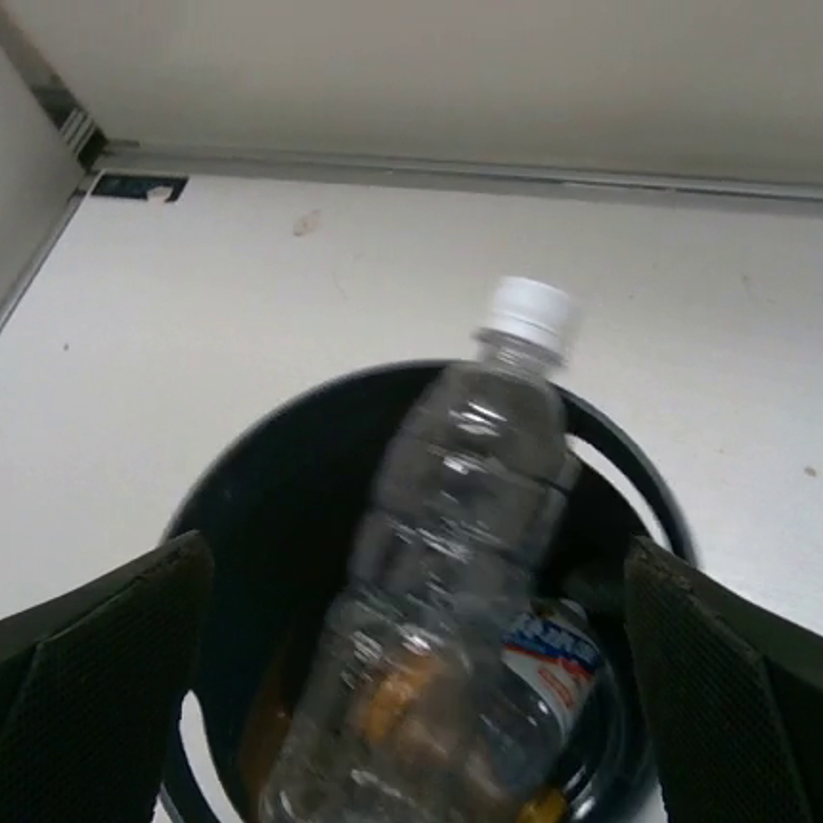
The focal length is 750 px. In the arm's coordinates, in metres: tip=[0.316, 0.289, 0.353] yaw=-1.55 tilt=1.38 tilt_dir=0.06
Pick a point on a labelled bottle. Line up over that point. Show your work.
Labelled bottle: pixel (477, 469)
Where the gripper would land: (528, 720)
Error right in the image ≈ 0.000 m
Error up in the image ≈ 0.057 m
Image right, in the arm's axes = (cos(yaw), sin(yaw)) = (cos(-1.55), sin(-1.55)) = (0.021, -1.000)
Image up, in the arm's axes = (-sin(yaw), cos(yaw)) = (1.000, 0.021)
Move = error right × image right + error up × image up = 0.000 × (0.021, -1.000) + 0.057 × (1.000, 0.021) = (0.057, 0.001) m
Target = tip + move = (0.316, 0.289) + (0.057, 0.001) = (0.373, 0.290) m
Length of the move = √(0.057² + 0.001²) = 0.057 m
Already lined up (within 0.02 m)? 0.057 ≥ 0.02, so no
